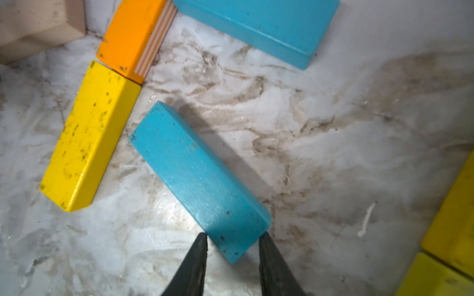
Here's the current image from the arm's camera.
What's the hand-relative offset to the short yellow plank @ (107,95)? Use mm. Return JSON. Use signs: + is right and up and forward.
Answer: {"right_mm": -79, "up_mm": 69, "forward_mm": 42}
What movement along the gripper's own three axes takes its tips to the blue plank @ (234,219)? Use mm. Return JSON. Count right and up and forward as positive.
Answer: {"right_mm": 0, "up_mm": 18, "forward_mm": -1}
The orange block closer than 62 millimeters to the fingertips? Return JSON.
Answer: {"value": false}
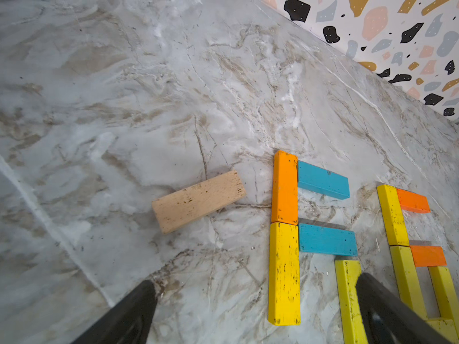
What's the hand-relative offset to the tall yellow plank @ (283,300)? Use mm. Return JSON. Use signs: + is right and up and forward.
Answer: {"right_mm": 34, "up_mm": -95, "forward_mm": 55}
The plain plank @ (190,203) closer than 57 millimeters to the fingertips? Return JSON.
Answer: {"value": false}
